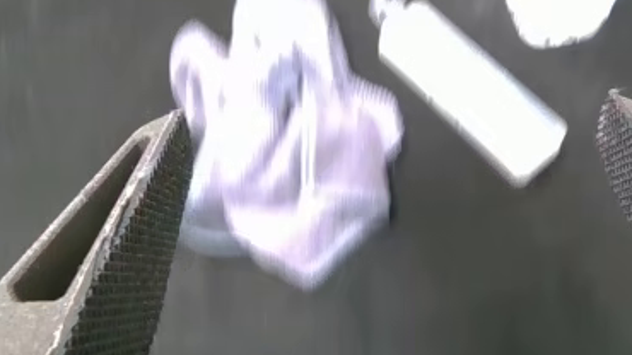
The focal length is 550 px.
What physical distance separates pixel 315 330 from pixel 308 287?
0.84 inches

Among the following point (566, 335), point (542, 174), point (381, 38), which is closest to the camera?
point (566, 335)

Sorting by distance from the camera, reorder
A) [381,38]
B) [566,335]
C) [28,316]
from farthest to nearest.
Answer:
1. [381,38]
2. [566,335]
3. [28,316]

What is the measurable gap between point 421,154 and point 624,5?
0.17m

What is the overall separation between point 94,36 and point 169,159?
29.0 centimetres

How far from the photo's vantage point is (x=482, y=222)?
0.29 metres

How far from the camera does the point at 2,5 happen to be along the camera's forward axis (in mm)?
380

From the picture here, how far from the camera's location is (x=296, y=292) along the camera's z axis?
28.6 cm

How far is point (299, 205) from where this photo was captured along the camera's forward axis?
0.909 feet

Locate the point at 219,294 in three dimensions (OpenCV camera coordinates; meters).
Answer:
(-0.048, 0.059, 0.290)

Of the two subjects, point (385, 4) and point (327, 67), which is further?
point (385, 4)

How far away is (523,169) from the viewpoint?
0.29 m

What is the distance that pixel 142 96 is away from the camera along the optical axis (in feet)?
1.12

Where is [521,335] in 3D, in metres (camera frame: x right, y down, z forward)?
(0.101, 0.077, 0.269)

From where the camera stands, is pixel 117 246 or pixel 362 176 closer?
pixel 117 246

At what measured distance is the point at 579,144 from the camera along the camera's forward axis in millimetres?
304

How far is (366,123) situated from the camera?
0.30 metres

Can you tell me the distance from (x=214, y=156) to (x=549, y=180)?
0.18 metres

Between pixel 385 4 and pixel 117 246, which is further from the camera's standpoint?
pixel 385 4

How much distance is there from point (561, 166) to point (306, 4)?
0.554ft

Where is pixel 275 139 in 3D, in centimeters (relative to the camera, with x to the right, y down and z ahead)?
(-1.9, -1.9, 27.0)

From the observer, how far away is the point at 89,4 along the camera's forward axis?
37.4 cm

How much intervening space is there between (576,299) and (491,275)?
4.3cm
